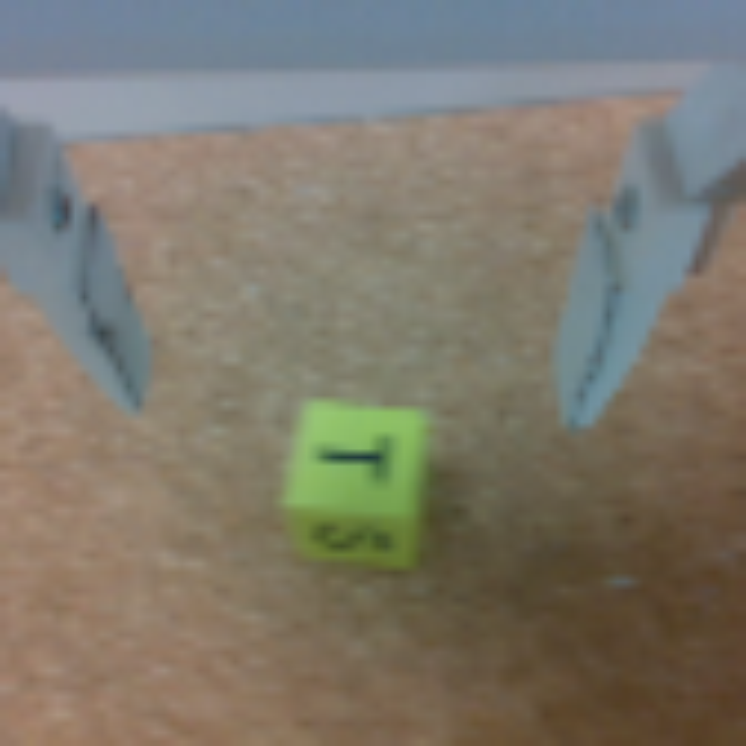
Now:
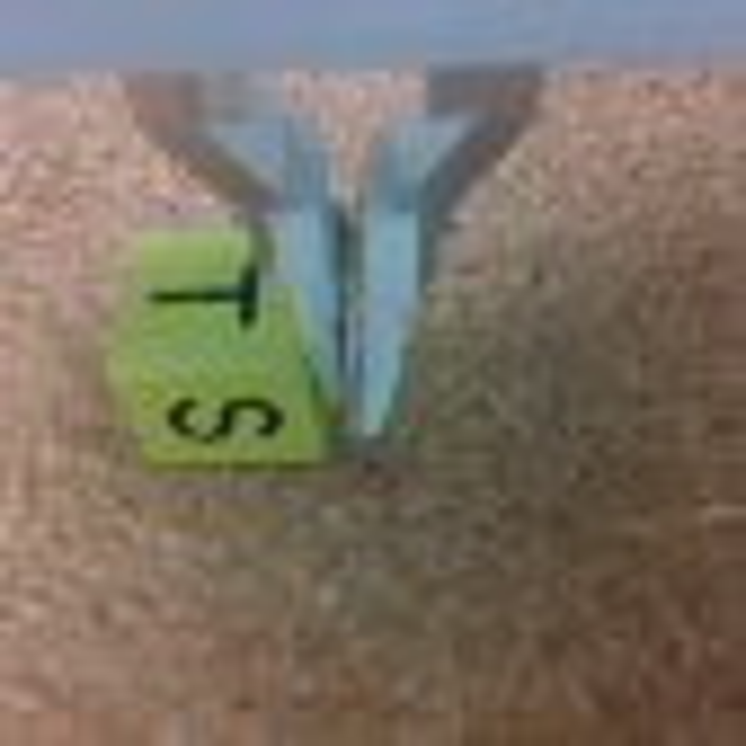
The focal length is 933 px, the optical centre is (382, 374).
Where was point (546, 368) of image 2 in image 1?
[509, 483]
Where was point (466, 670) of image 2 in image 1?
[464, 696]
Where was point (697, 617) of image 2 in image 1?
[614, 653]
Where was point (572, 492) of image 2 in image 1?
[530, 572]
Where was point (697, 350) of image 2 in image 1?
[612, 467]
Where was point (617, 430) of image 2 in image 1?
[559, 526]
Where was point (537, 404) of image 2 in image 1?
[504, 509]
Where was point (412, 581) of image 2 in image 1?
[426, 638]
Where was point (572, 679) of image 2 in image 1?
[534, 699]
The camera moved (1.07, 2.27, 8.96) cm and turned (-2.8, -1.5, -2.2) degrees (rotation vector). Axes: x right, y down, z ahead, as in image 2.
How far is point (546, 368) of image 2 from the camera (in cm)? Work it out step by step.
Match in image 1: (509, 483)
Lens distortion: small
Corrected for the turn = (509, 483) rotated by (2.8, 1.5, 2.2) degrees = (530, 443)
Shift in y = 443 − 368 = 75 px
Pixels from centre = 443 − 374 = 69 px
Depth = (focal length × move down − pixels from centre × move ahead) / shift = (933 × 2.27 − 69 × 8.96) / 75 = (2117.91 − 618.24) / 75 = 1499.67 / 75 = 20.0 cm
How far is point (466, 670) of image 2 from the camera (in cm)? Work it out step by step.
Match in image 1: (464, 696)
Lens distortion: small
Corrected for the turn = (464, 696) rotated by (2.8, 1.5, 2.2) degrees = (476, 650)
Shift in y = 650 − 670 = -20 px
Pixels from centre = 650 − 374 = 276 px
Depth = (focal length × move down − pixels from centre × move ahead) / shift = (933 × 2.27 − 276 × 8.96) / (-20) = (2117.91 − 2472.96) / (-20) = -355.05 / (-20) = 17.8 cm
